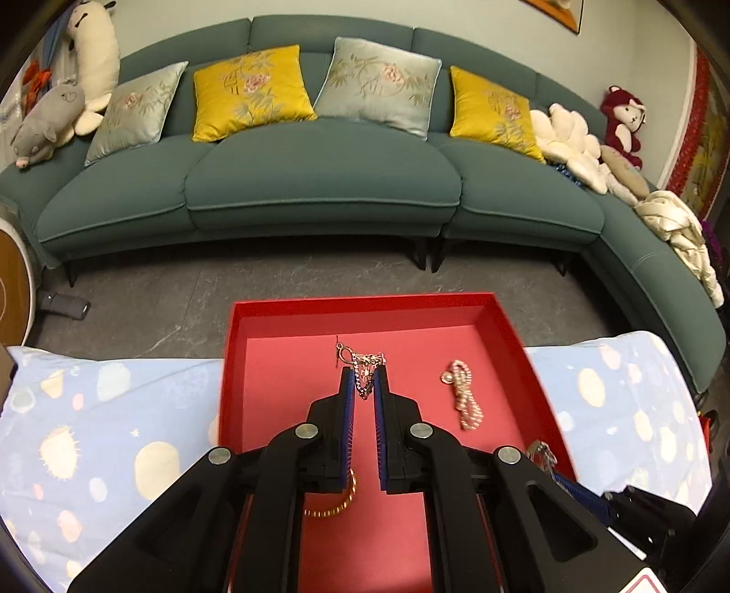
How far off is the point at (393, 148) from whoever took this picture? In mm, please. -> Approx. 683 mm
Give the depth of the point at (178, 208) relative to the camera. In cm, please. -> Approx. 55.1 cm
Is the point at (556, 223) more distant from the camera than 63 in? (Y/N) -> N
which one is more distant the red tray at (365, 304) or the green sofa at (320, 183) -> The green sofa
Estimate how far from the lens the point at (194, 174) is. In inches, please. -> Approx. 21.4 in
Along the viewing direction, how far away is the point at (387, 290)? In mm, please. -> Approx. 865 mm
